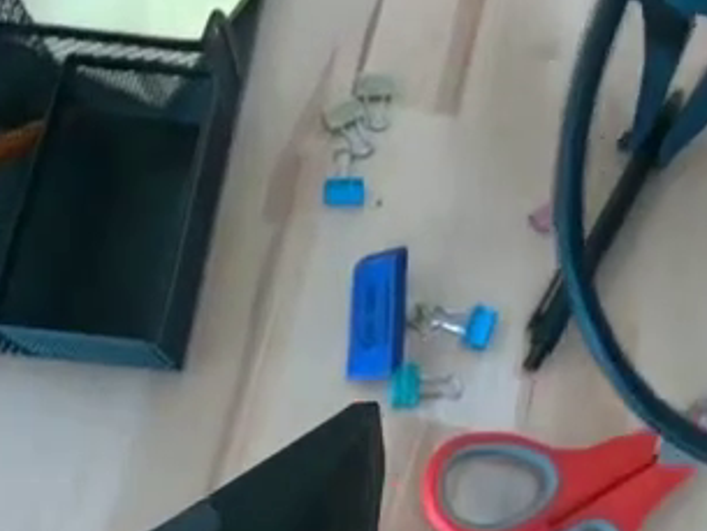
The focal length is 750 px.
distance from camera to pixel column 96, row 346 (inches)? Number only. 10.5
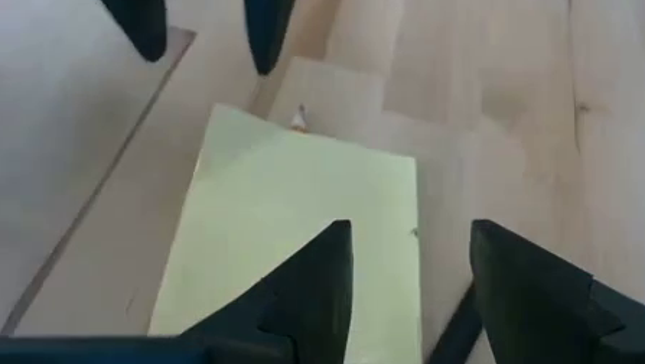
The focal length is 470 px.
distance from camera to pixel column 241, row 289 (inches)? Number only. 5.9
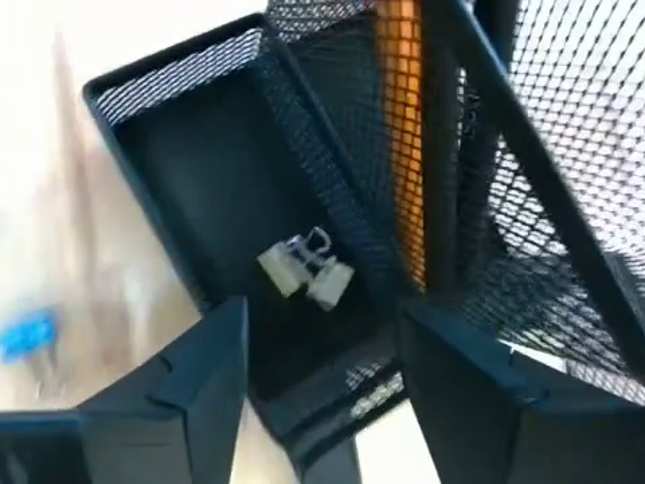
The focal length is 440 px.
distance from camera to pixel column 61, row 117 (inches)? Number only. 5.5
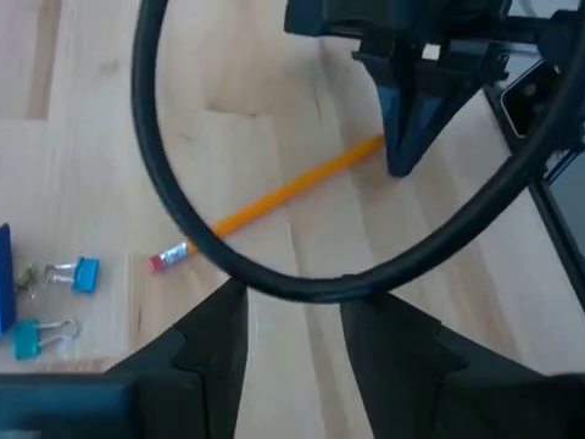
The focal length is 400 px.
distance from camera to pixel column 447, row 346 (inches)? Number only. 2.7
